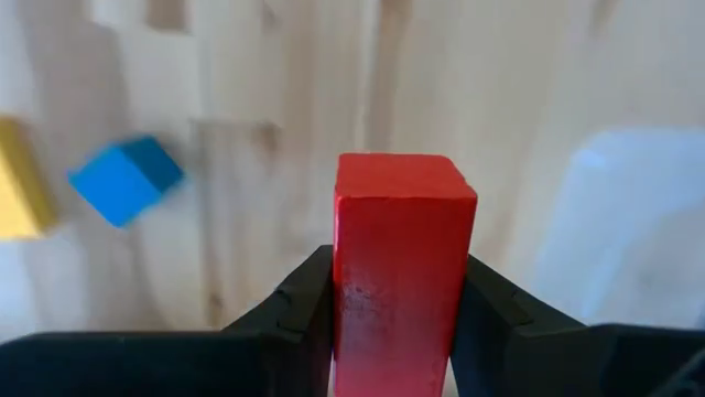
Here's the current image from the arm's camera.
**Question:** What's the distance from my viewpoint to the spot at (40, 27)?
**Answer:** Looking through the camera, the spot at (40, 27) is about 163 mm away.

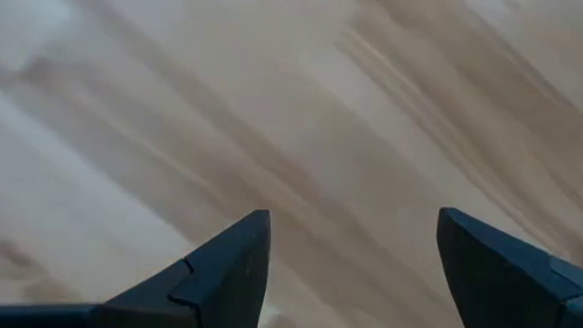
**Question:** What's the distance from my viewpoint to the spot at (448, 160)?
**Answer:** Looking through the camera, the spot at (448, 160) is about 176 mm away.

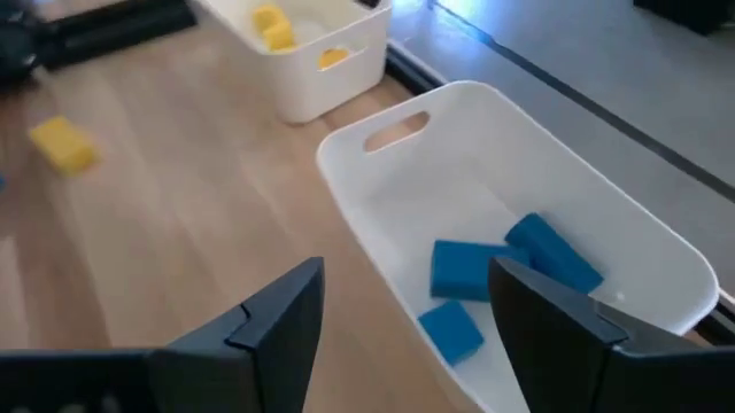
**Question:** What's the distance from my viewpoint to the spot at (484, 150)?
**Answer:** Looking through the camera, the spot at (484, 150) is about 299 mm away.

